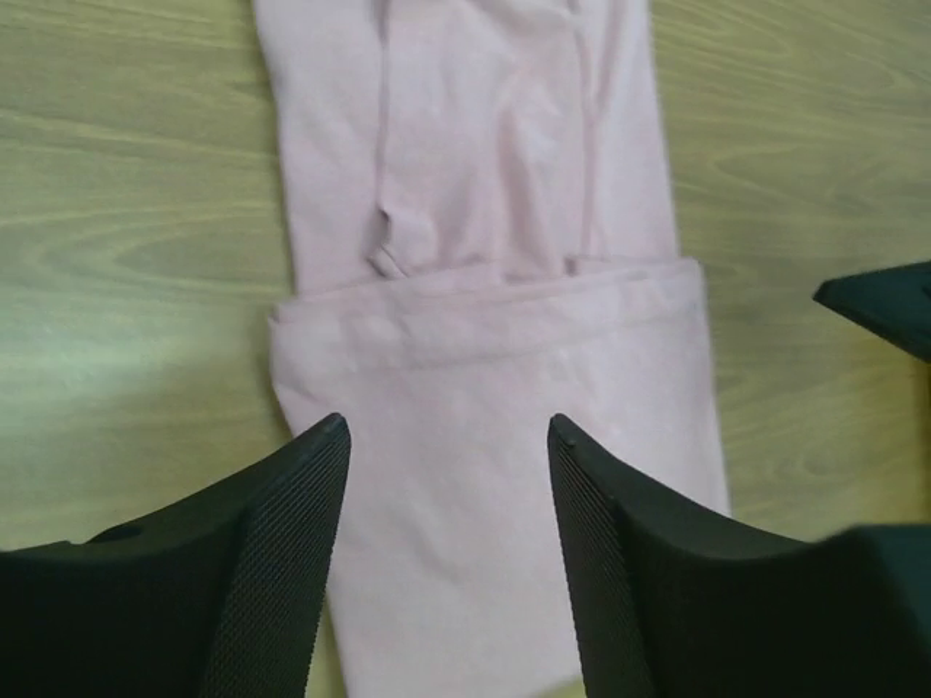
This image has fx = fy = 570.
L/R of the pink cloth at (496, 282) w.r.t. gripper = Right
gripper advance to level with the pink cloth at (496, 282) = 14 centimeters
